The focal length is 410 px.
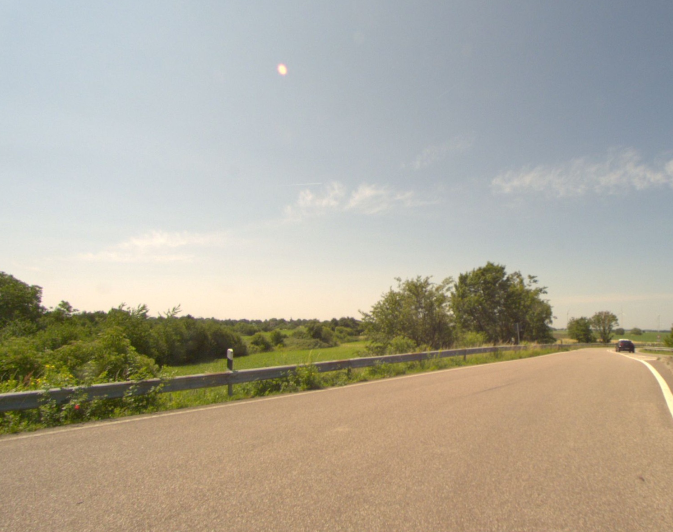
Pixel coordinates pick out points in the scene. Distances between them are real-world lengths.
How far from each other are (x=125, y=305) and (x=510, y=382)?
2266 inches

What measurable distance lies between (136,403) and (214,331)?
235ft

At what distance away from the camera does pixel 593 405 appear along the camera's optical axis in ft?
23.2

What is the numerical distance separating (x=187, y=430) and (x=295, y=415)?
1787 millimetres

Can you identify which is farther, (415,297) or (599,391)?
(415,297)

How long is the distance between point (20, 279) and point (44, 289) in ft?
12.5

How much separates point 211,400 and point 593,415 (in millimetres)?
8184

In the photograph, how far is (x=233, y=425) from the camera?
7404mm

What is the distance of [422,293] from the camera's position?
2405 cm

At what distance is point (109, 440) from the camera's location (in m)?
6.97

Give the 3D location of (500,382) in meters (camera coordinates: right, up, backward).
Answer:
(4.75, -3.30, -10.87)

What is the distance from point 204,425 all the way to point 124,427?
4.43 feet

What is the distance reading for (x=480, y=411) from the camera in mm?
7136

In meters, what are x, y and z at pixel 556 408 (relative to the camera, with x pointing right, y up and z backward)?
(4.27, -2.72, -7.00)

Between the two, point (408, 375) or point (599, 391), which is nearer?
point (599, 391)

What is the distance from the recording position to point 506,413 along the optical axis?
6898mm

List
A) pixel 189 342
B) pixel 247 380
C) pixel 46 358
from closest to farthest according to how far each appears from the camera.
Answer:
pixel 247 380 < pixel 46 358 < pixel 189 342

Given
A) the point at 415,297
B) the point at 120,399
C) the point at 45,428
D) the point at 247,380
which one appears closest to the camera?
the point at 45,428

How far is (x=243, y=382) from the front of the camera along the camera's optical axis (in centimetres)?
1016

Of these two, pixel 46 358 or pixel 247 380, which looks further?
pixel 46 358

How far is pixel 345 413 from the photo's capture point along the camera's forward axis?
781cm

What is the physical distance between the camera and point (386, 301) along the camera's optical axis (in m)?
25.8

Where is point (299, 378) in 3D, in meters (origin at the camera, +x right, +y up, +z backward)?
(-0.86, -2.89, -10.81)
